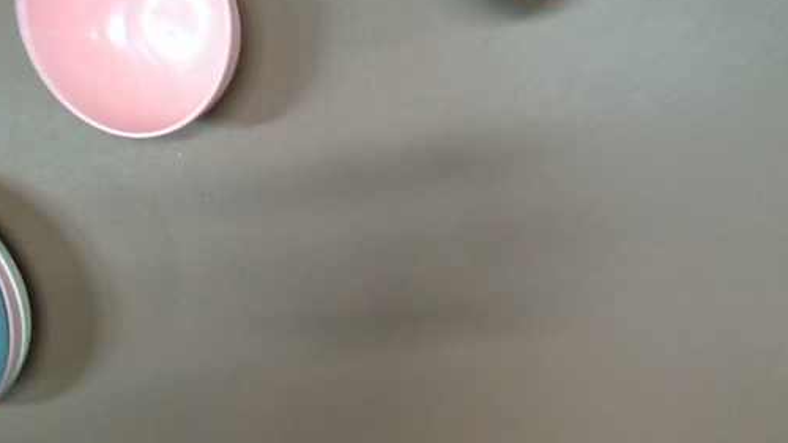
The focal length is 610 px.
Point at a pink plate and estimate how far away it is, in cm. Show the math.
Location: (125, 0)
Edges: (19, 25), (238, 25)
Apparent size = 238 - 19 = 219 px
Actual size ~ 13.2 cm
Distance = focal length * actual size / apparent size = 610 * 13.2 / 219 = 36.8 cm
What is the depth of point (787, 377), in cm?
42.0
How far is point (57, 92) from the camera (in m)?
0.37
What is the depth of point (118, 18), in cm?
39.0
